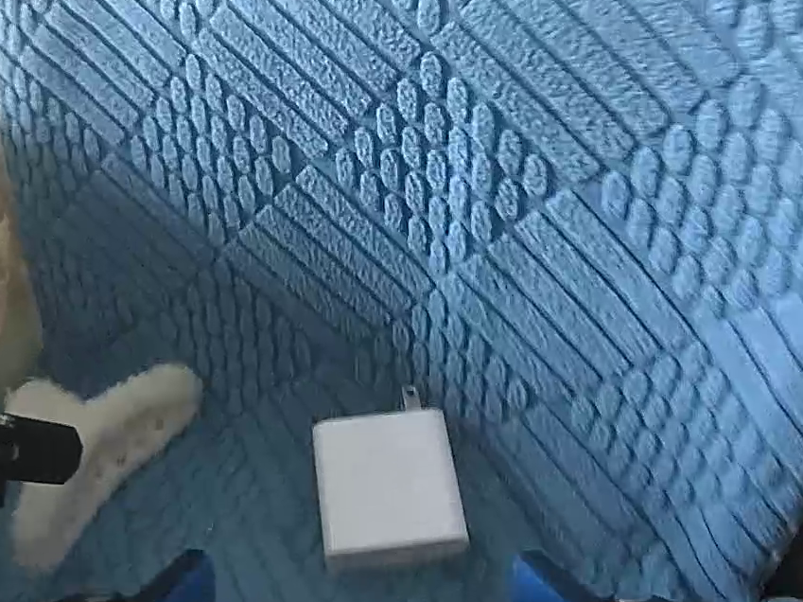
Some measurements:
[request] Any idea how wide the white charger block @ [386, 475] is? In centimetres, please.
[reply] 5.0cm
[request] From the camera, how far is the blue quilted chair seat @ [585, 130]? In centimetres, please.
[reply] 17.8cm
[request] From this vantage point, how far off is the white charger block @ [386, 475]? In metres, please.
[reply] 0.251m
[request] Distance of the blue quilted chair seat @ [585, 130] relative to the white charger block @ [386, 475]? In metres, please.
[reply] 0.137m
